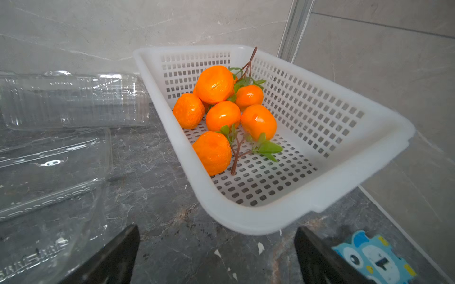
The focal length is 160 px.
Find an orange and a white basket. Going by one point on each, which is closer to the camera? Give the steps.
Orange: at (211, 146), depth ≈ 20.3 cm
White basket: at (340, 136), depth ≈ 23.5 cm
Depths: 20.3 < 23.5
Closer to the camera: orange
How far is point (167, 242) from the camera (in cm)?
16.7
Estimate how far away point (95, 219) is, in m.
0.17
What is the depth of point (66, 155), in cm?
23.0
